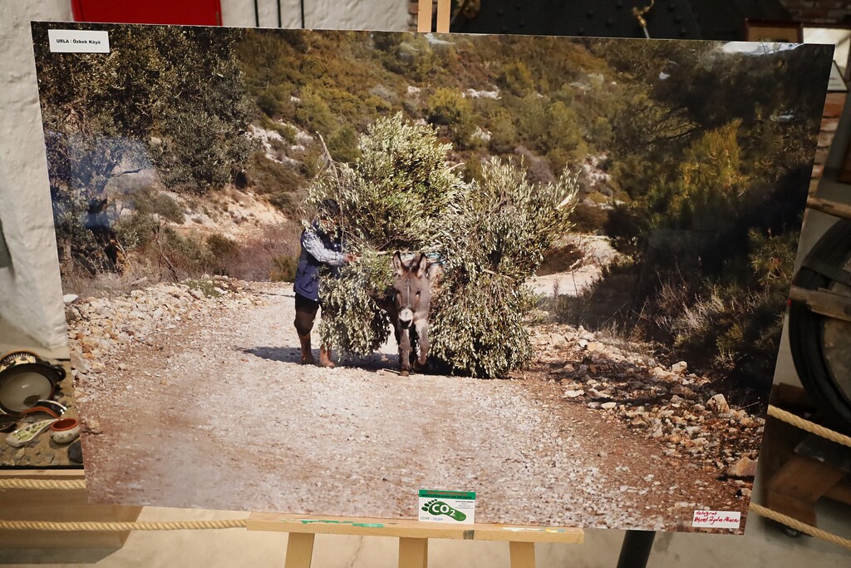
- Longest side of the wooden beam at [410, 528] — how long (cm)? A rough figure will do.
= 46
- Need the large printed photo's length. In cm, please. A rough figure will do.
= 91
